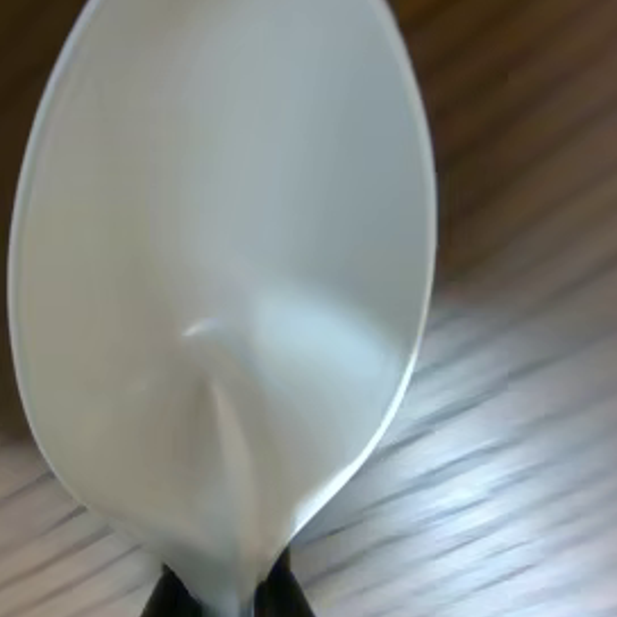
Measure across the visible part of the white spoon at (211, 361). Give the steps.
True size ≈ 4.2 cm
Opposite edges: (17, 361), (411, 361)
Size in the image = 411 − 17 = 394 px
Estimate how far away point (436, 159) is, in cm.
6.7
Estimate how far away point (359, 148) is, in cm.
6.7
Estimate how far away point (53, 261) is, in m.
0.074
